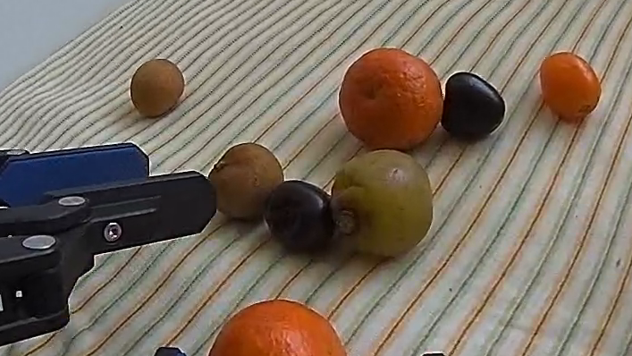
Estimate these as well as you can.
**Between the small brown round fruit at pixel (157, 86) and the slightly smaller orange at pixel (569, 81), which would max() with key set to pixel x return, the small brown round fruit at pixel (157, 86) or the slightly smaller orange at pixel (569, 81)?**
the slightly smaller orange

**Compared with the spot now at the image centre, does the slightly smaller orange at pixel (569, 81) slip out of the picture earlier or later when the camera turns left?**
earlier

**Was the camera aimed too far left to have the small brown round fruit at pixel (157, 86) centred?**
no

